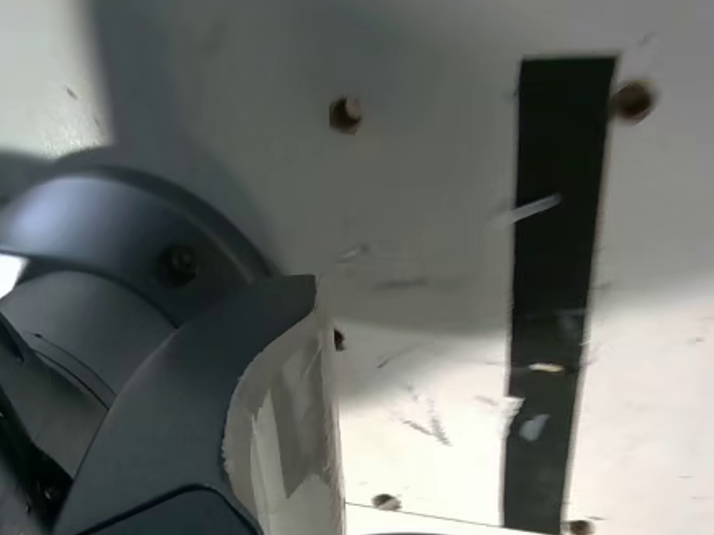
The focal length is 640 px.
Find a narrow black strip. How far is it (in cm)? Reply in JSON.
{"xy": [559, 277], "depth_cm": 16.4}
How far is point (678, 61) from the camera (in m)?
0.131
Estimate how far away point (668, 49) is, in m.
0.130
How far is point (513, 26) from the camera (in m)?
0.136
